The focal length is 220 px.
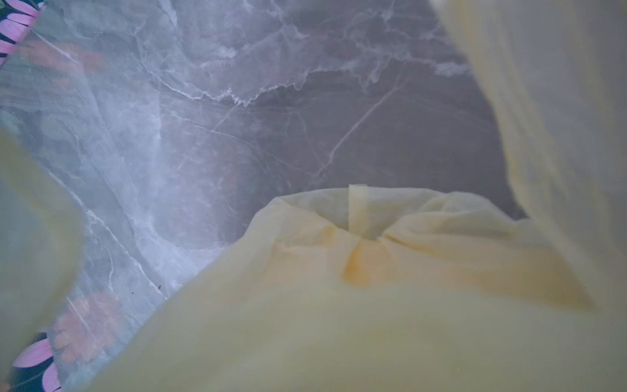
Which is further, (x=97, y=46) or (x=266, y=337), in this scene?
(x=97, y=46)

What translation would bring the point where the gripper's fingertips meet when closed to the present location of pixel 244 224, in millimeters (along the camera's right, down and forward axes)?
(-50, -30, 41)

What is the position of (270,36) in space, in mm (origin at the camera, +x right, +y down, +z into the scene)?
(-30, -76, 116)

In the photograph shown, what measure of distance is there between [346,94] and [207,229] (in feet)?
0.399

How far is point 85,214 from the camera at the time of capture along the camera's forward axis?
21.3cm

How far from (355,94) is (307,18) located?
0.144 feet

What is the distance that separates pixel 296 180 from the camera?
0.389 feet

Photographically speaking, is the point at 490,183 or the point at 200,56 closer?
the point at 490,183

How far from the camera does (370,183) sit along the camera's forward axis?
103mm

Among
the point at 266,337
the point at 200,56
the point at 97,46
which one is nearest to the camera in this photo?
the point at 266,337

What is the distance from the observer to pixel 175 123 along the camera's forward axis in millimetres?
150

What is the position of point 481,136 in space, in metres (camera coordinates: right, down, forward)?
(0.059, -0.019, 0.085)

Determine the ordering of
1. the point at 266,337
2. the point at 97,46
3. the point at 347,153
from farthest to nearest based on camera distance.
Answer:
the point at 97,46
the point at 347,153
the point at 266,337

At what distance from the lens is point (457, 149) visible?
0.291ft

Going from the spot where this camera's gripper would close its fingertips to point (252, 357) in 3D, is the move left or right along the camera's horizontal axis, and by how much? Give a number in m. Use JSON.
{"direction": "left", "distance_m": 0.026}

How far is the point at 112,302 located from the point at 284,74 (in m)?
0.261

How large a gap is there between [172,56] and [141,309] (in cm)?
19.6

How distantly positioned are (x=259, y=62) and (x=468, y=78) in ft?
0.332

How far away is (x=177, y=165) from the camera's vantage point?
154 millimetres

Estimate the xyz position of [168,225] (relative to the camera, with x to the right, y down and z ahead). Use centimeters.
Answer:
(-12.0, 2.6, 16.5)

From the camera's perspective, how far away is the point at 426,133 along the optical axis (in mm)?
92

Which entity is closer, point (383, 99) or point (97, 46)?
point (383, 99)

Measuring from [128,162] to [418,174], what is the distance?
216 mm

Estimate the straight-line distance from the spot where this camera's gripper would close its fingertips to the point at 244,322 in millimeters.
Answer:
32

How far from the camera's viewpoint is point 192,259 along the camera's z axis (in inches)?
6.23

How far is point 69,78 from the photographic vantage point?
0.652ft

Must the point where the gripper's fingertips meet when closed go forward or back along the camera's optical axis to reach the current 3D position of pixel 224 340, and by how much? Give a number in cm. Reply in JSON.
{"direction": "back", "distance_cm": 1.7}
